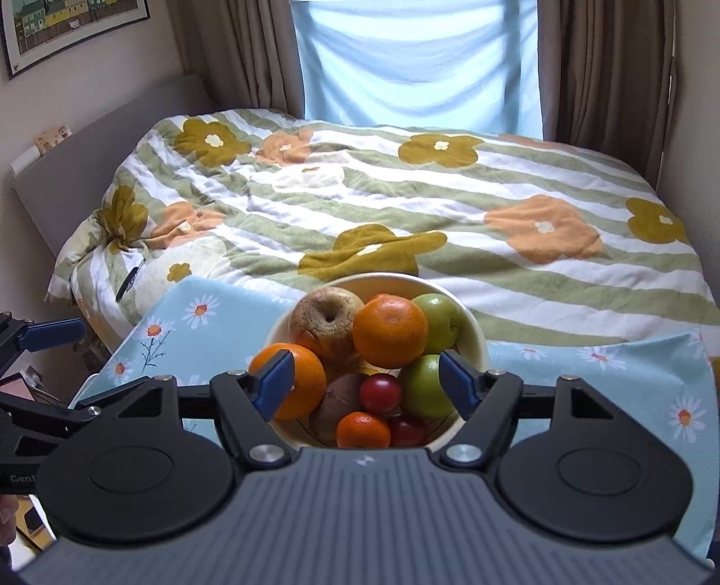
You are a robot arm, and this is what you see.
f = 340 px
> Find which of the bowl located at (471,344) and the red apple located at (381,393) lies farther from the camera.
The bowl.
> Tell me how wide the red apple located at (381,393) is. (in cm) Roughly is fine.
About 3 centimeters.
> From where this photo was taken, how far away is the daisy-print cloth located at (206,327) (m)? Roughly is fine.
About 0.37 meters.
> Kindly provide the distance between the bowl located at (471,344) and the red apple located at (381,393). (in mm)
About 98 millimeters.
